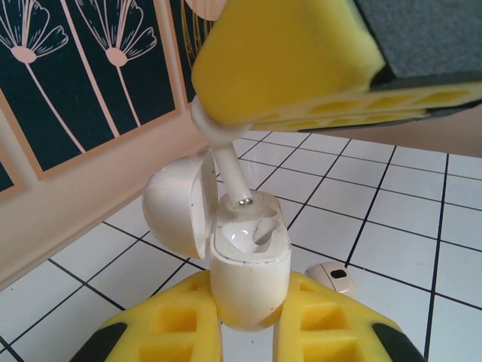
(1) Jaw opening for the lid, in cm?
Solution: 2.0 cm.
